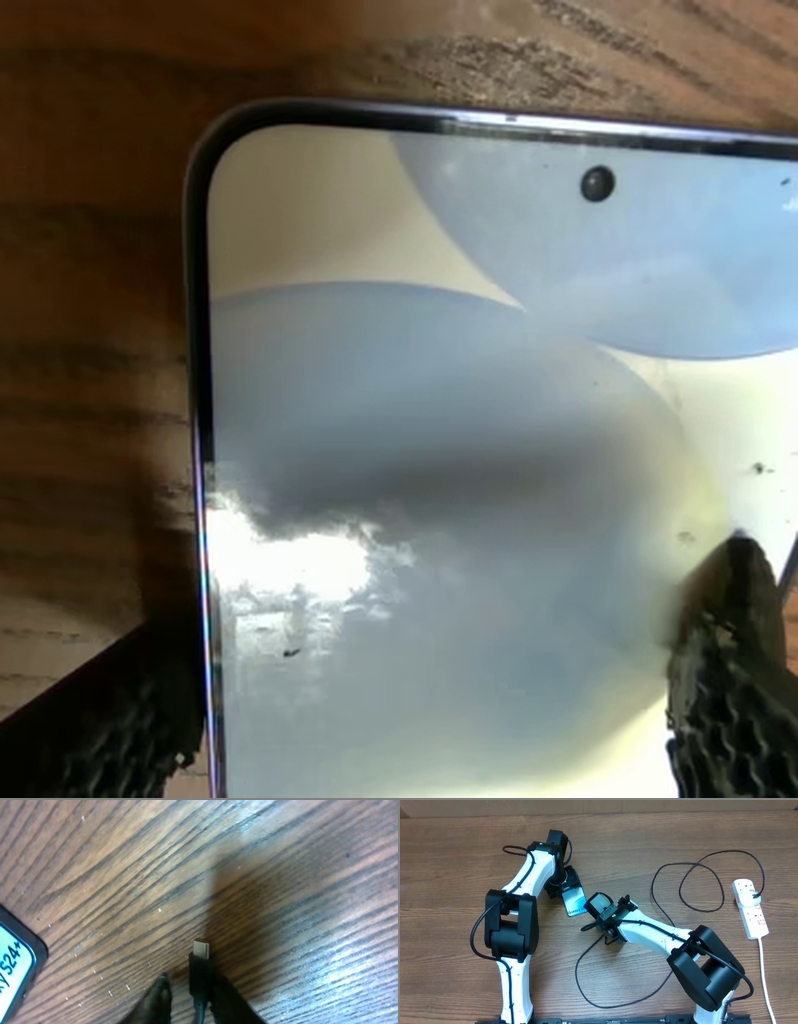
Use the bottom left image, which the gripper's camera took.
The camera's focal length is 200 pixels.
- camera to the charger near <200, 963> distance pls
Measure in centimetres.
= 9.4
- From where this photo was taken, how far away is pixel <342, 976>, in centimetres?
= 8.5
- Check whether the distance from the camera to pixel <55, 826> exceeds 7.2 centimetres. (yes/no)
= Yes.
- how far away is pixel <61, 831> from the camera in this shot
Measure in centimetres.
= 10.0
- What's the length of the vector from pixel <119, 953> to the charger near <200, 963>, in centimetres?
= 4.5
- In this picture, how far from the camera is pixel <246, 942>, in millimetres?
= 91
